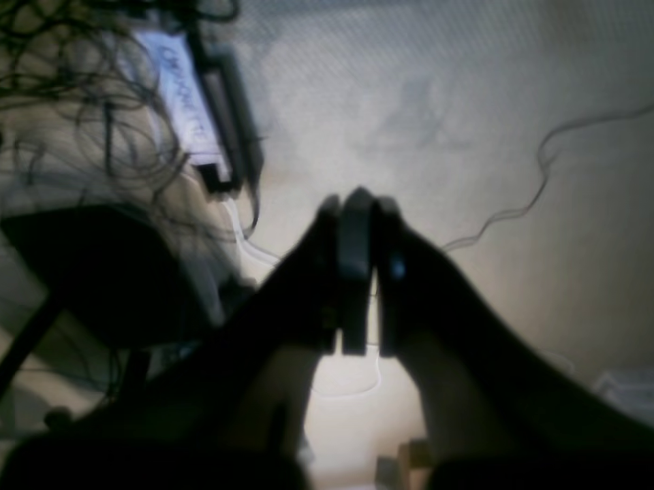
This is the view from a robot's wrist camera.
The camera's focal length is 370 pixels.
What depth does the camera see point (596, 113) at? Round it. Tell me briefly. Point (596, 113) lies at roughly 0.29 meters from the camera.
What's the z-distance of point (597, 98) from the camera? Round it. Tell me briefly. In camera coordinates, point (597, 98) has a depth of 0.28 meters.
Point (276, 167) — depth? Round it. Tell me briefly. Relative to the camera, point (276, 167) sits at a depth of 0.32 meters.
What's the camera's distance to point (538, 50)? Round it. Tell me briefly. Seen from the camera, point (538, 50) lies at a depth of 0.26 meters.
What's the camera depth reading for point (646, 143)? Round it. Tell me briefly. The distance from the camera to point (646, 143) is 0.30 meters.
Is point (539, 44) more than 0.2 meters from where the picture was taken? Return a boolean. True
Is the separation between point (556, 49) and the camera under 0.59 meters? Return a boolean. True
